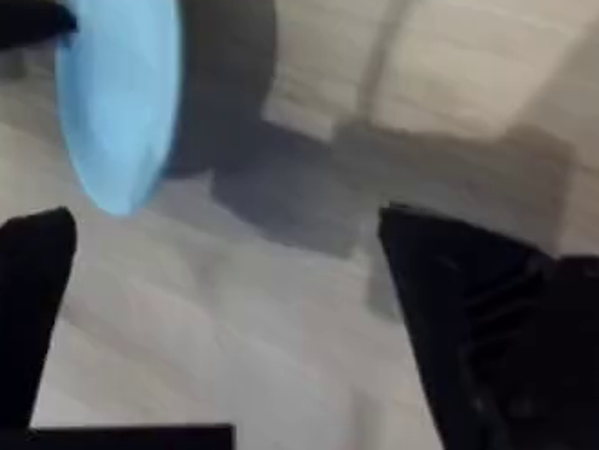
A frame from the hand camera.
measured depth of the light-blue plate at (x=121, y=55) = 23.6 centimetres
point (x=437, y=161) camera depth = 22.9 centimetres
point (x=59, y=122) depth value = 29.6 centimetres
